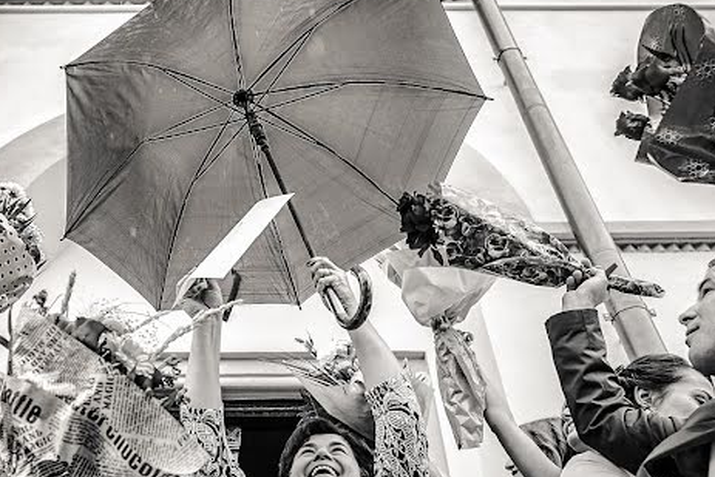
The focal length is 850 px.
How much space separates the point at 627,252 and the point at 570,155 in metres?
0.84

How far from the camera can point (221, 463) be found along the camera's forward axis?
9.24 feet

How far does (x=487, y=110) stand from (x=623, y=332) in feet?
9.65

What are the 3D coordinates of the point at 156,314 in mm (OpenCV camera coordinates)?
(-590, 222, 2433)

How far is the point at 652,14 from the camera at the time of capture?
7.24 meters

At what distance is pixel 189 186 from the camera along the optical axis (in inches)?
163

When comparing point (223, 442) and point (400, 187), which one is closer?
point (223, 442)

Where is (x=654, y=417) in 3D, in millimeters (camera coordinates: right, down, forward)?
(849, 525, 2589)

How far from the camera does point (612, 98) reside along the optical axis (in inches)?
281

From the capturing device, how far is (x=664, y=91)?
6.62 m

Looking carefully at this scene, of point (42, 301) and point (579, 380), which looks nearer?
point (42, 301)

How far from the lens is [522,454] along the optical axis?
303 centimetres

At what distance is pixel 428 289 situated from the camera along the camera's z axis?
10.8 feet

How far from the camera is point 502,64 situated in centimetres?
714

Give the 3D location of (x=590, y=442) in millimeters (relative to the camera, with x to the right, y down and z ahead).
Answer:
(686, 612, 2628)

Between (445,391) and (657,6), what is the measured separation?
19.8 feet

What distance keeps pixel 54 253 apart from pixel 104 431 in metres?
4.87

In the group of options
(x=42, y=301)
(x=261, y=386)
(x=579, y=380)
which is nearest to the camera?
(x=42, y=301)

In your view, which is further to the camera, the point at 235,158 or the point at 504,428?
the point at 235,158

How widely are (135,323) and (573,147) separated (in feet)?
16.1

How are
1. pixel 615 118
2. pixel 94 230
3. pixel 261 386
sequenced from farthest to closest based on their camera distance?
pixel 615 118 > pixel 261 386 > pixel 94 230

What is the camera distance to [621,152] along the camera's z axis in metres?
6.74

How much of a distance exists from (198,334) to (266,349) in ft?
10.6
